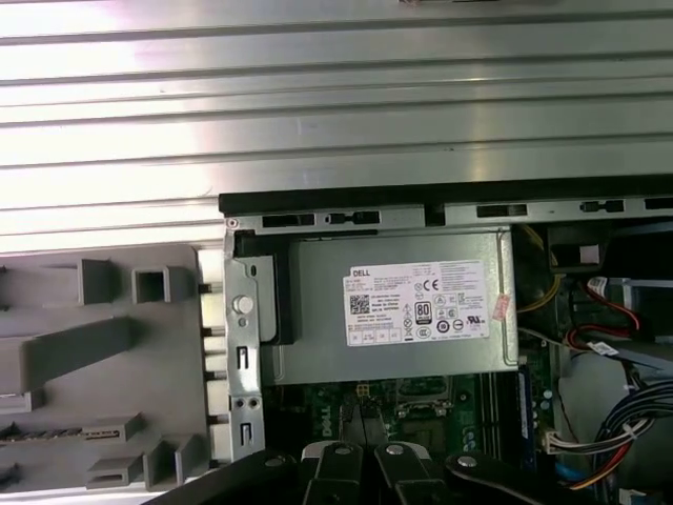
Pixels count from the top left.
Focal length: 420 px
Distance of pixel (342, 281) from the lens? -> 22.4 centimetres
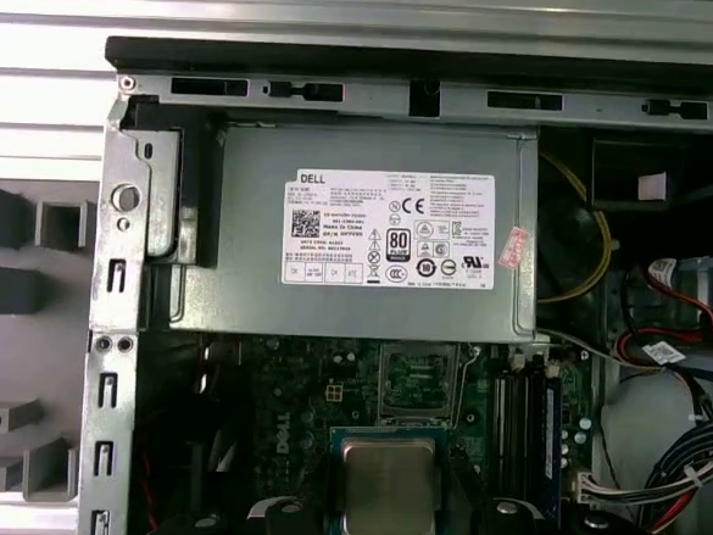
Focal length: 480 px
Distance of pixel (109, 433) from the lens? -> 15.6 centimetres
